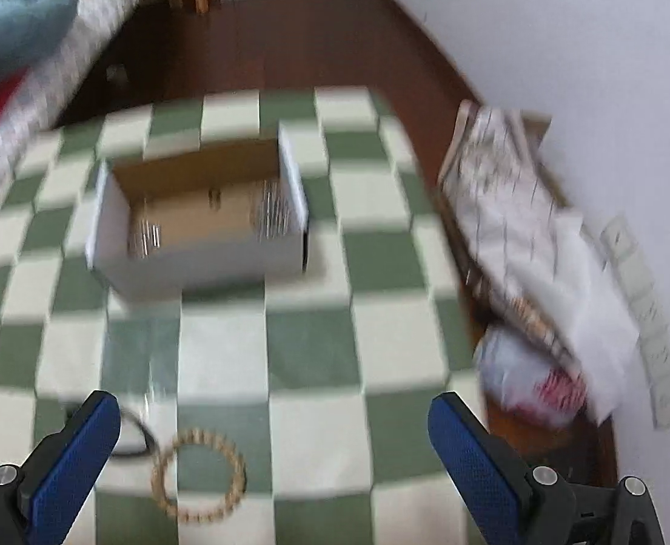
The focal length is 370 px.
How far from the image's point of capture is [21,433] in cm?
23.2

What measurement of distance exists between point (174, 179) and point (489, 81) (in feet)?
3.788

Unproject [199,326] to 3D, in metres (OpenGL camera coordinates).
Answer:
(-0.118, -0.047, -0.309)

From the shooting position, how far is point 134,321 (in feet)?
1.001

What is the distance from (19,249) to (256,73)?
1225mm

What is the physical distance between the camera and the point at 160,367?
0.941 feet

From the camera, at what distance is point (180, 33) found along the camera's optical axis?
1.511 meters

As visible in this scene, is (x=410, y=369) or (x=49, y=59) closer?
(x=410, y=369)

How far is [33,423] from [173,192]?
0.284 m

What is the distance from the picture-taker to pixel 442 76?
4.552ft

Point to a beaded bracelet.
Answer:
(199, 477)

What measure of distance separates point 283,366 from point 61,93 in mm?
737

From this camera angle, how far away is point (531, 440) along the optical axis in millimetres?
681

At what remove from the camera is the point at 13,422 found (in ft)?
0.772

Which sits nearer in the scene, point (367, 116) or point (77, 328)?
point (77, 328)

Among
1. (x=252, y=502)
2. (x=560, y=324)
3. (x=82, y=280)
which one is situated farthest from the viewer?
(x=560, y=324)

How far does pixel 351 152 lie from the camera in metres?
0.432

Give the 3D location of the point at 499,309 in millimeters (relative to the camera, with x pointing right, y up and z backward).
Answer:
(324, -68, -678)

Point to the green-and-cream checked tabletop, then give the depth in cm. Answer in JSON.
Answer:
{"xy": [313, 355], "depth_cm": 30.6}

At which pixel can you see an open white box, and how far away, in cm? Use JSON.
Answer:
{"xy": [204, 252], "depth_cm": 28.6}
